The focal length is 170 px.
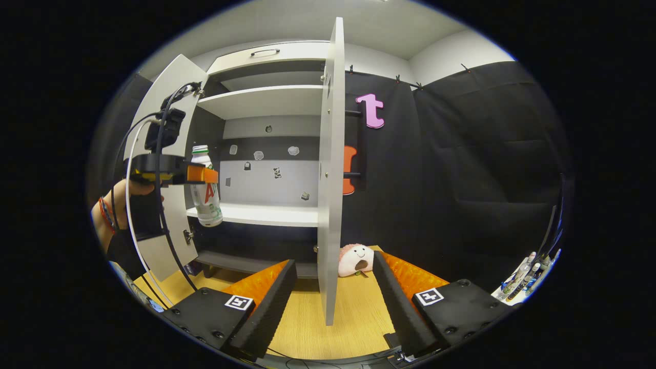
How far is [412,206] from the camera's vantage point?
1024 millimetres

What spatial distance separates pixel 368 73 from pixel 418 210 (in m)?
1.24

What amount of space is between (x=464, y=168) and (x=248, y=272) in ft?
4.08

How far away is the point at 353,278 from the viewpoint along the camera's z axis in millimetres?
638

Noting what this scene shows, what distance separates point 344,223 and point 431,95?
50.90 inches

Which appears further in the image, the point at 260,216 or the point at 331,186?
the point at 260,216

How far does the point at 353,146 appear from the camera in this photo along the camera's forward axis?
3.138 ft

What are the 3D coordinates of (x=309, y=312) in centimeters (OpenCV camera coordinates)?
(-6.2, 46.1, 38.8)

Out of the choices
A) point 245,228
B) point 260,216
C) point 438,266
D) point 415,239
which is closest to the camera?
point 260,216

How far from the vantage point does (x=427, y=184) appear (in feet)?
3.29

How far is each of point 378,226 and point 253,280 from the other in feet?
3.30

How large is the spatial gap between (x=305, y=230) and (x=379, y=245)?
555 mm

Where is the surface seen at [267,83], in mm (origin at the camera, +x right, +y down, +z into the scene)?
(-284, -553, 575)

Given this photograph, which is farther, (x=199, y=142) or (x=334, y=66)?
(x=199, y=142)

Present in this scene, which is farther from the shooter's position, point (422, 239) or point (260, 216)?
point (422, 239)

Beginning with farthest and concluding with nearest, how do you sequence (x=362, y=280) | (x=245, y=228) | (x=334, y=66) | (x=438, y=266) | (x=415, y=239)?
(x=415, y=239) → (x=438, y=266) → (x=245, y=228) → (x=362, y=280) → (x=334, y=66)

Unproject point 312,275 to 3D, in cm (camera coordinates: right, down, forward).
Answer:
(-5.0, 31.8, 46.1)

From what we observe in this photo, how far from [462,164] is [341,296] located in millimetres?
1046

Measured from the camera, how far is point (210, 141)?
0.56 meters

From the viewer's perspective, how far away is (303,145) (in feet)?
2.42

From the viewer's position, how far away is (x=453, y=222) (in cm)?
80.1

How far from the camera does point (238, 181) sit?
708mm

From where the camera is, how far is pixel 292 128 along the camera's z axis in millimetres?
719
